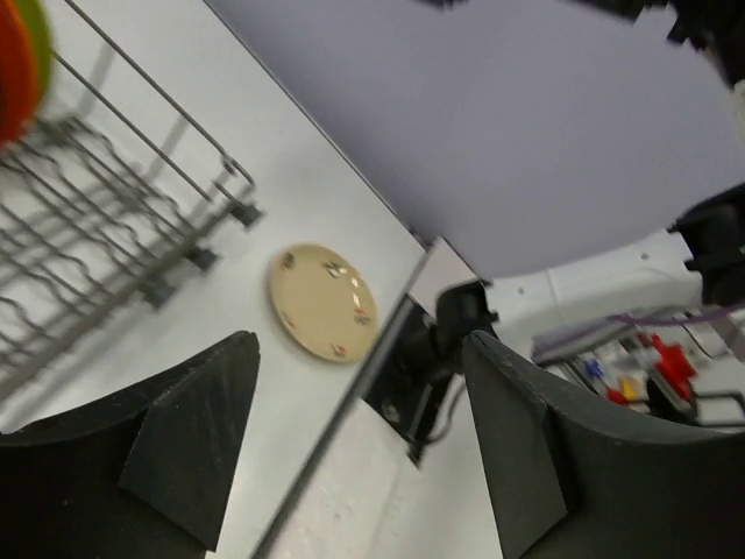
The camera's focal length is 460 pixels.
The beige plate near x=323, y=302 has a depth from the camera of 53.9 cm.
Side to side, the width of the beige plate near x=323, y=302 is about 15.9 cm.
